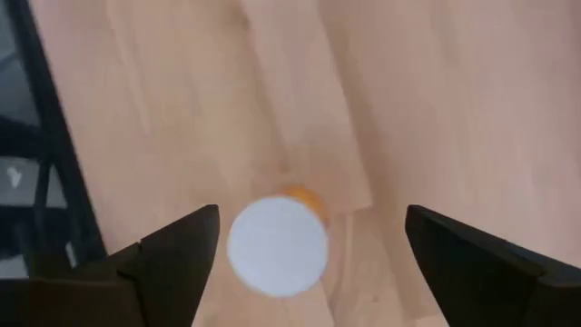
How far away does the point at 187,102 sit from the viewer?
0.650 ft

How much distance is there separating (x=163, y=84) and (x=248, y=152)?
2.92 inches

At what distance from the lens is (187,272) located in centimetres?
8.0

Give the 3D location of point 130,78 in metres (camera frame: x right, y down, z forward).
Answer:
(-0.108, -0.060, 0.203)

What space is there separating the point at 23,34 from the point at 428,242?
0.288 m

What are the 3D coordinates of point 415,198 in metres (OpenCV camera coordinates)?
(0.079, 0.020, 0.182)

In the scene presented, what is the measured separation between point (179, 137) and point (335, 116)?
0.105 meters

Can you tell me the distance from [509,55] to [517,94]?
23mm

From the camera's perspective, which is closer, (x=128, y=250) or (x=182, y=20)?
(x=128, y=250)

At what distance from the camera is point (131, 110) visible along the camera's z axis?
8.03 inches

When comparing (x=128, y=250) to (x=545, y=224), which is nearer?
(x=128, y=250)

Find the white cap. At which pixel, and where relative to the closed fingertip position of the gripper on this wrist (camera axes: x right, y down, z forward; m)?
[276, 245], offset (-0.015, 0.016, 0.017)

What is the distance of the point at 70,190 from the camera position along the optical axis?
8.32 inches

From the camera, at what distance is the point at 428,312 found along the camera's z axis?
18.6 cm

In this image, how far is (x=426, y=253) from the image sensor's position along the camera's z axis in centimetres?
9.4

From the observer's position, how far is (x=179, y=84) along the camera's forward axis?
0.198 meters

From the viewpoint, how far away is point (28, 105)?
21.4 centimetres

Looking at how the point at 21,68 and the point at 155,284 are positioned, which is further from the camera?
the point at 21,68
